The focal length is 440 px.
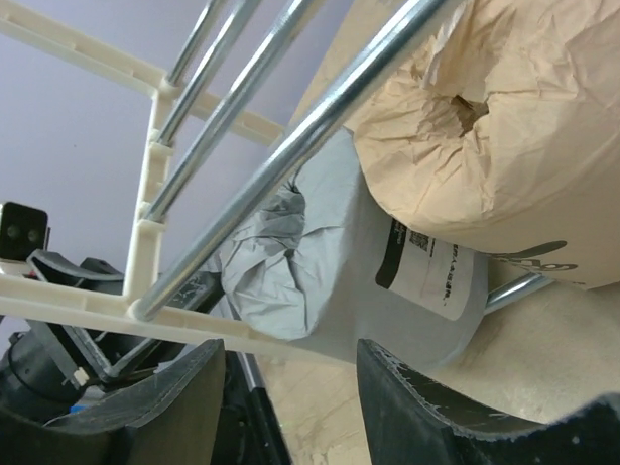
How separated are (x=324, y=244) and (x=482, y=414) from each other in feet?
0.364

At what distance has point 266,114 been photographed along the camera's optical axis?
575 mm

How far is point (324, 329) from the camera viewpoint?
18.2 cm

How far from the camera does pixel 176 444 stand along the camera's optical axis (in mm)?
80

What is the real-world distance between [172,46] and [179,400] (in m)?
0.495

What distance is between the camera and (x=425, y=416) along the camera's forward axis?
74 millimetres

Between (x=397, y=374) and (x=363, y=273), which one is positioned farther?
(x=363, y=273)

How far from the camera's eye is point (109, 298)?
0.655 ft

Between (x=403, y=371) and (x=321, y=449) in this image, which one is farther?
(x=321, y=449)

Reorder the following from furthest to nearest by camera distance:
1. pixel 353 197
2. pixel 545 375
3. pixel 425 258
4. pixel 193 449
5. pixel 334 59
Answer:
pixel 334 59
pixel 545 375
pixel 425 258
pixel 353 197
pixel 193 449

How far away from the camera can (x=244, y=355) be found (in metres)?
0.478

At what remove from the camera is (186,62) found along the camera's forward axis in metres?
0.284

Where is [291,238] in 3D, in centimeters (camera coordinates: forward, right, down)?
(20.4, -0.9, 0.3)

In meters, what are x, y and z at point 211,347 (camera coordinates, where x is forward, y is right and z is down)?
(0.125, -0.029, 0.033)

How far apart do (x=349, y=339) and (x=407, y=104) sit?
0.331 feet

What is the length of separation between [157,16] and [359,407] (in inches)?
17.55

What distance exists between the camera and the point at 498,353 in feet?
0.844

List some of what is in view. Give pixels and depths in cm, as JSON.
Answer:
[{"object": "tan roll", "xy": [555, 119], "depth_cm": 10.4}, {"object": "grey roll", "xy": [344, 260], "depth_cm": 17.4}]
